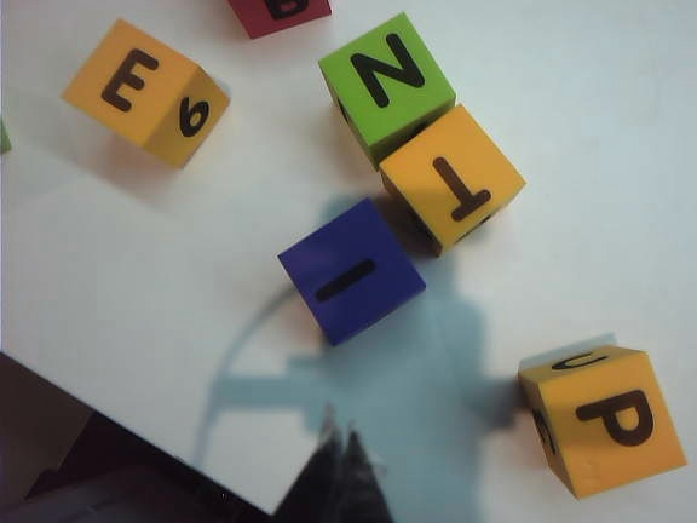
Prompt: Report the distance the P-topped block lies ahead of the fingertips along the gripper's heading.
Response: Something like 101mm.

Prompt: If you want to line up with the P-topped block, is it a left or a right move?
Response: Going by the photo, right.

